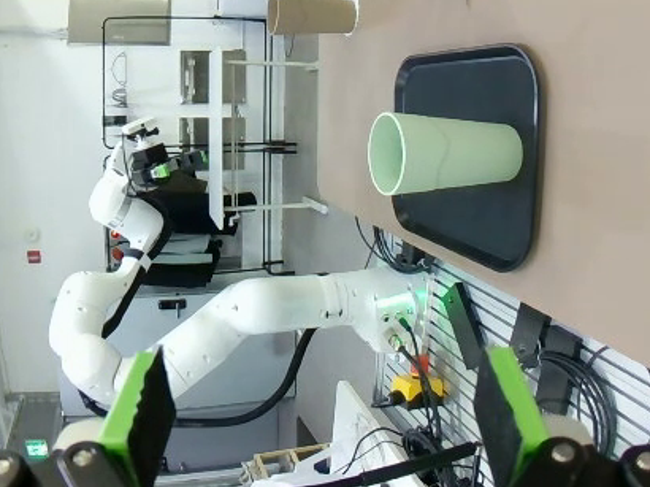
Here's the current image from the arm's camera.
**Is the width of the cup greater than 13 cm?
A) No
B) Yes**
A) No

**Where the cup at pixel <417, 154> currently is, that's where the tray at pixel <484, 222> should go; what's the move in the camera's left/right, up/down and forward/back directions?
A) 11.7 cm to the left, then 7.5 cm down, then 13.0 cm back
B) 11.7 cm to the right, then 7.5 cm up, then 13.0 cm back
C) 11.7 cm to the right, then 7.5 cm down, then 13.0 cm back
D) 11.7 cm to the left, then 7.5 cm up, then 13.0 cm back**
D) 11.7 cm to the left, then 7.5 cm up, then 13.0 cm back

